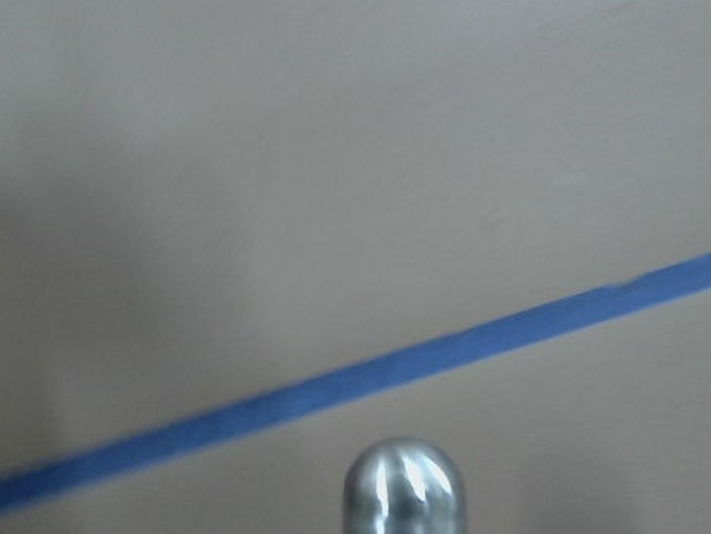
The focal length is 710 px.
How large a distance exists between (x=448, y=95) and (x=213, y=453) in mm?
120

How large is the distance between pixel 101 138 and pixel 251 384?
8.2cm

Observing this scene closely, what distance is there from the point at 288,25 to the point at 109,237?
0.079 metres

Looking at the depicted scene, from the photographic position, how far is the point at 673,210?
0.202 m

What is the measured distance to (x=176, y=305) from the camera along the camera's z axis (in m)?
0.198

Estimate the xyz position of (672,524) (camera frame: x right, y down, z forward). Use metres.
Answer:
(0.087, 0.071, 0.194)

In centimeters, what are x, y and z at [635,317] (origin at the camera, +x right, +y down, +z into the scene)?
(7.8, 1.4, 19.9)

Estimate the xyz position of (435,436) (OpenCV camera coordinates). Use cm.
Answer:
(2.2, 4.7, 19.6)

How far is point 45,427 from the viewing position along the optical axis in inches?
7.68

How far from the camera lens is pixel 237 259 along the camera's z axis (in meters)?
0.200

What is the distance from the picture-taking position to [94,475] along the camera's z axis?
194 mm

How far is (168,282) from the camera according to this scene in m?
0.199

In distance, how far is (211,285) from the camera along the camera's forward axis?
7.83 inches

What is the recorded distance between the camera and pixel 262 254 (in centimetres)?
20.0

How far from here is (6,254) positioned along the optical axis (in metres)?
0.199

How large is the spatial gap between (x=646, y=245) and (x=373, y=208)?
0.077 m

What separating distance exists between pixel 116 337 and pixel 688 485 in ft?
0.537

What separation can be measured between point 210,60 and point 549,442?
14.4cm
